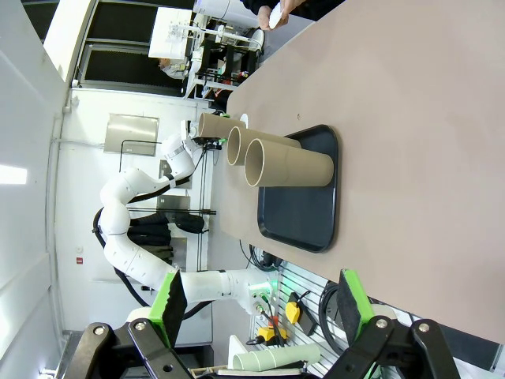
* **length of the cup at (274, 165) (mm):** 171
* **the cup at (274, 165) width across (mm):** 73
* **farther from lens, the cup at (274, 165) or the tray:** tray
